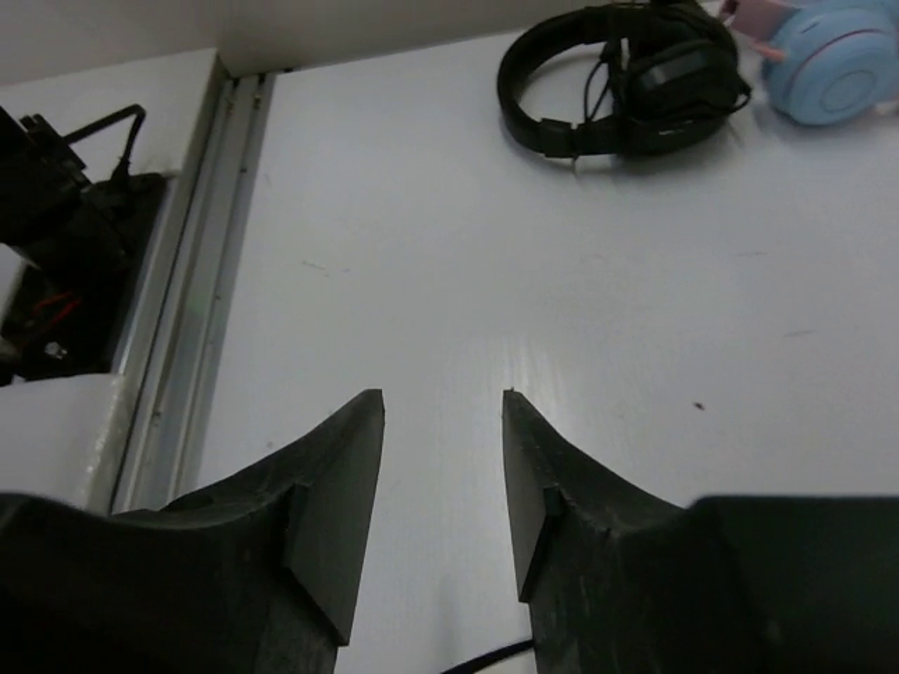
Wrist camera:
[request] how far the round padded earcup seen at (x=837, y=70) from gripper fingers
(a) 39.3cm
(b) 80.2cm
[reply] a
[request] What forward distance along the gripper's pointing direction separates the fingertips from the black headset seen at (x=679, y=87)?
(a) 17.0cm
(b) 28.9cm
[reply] b
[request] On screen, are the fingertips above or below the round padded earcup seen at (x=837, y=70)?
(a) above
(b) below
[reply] b
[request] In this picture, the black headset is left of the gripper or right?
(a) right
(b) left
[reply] a
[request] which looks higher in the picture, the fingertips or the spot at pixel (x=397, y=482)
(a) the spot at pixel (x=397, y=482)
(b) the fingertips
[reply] b
